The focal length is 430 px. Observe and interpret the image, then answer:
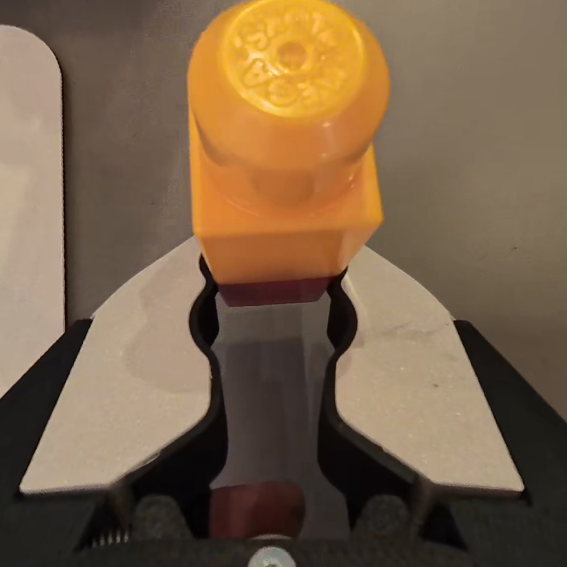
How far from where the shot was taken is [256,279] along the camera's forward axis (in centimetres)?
10.2

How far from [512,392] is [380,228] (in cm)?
11.9

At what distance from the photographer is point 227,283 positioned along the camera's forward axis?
104 millimetres

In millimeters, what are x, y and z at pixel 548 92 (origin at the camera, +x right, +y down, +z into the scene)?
(121, -87, 199)

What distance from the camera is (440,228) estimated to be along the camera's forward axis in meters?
0.19

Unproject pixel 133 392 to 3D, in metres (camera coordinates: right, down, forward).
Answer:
(-0.026, 0.019, 0.075)

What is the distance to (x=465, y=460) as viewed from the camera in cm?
6.6

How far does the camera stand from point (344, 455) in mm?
71

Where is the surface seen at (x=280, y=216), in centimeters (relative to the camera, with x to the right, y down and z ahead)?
(-0.1, -1.0, 6.8)

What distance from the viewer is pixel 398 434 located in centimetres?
7.0

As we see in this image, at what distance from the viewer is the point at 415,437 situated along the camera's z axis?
6.9 centimetres

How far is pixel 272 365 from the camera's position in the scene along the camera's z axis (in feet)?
0.58

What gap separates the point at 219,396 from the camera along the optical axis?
7.6cm
